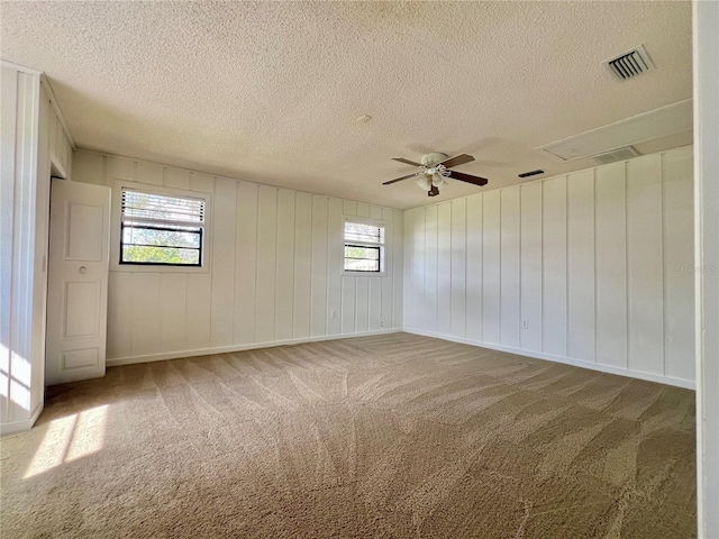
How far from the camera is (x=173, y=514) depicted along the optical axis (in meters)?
1.56

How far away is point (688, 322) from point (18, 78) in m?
6.71

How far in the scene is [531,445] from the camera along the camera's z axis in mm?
2270

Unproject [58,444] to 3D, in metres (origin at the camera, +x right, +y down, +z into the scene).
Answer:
(-2.09, 1.22, 2.19)

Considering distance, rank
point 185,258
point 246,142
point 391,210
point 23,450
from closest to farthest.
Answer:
point 23,450, point 246,142, point 185,258, point 391,210

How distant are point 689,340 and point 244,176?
6.06 m

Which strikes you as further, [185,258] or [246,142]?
[185,258]

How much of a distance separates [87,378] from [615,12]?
18.0 feet

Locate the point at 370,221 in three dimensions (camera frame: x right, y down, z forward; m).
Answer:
(0.22, -1.00, 6.57)

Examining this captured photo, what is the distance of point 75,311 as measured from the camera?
11.2 ft

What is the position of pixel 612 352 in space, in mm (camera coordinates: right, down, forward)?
(3295, 1074, 4086)

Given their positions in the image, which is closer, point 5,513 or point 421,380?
point 5,513

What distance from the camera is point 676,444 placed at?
230 centimetres

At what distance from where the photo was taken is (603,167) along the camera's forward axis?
13.7ft

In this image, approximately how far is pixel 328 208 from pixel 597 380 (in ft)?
15.7

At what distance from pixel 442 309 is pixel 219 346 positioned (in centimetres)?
403

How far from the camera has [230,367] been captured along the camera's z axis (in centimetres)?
401

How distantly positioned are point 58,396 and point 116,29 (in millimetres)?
3196

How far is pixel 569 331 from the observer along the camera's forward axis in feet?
14.7

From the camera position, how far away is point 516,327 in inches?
200

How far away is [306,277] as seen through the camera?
566 centimetres

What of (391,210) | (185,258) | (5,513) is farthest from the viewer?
(391,210)
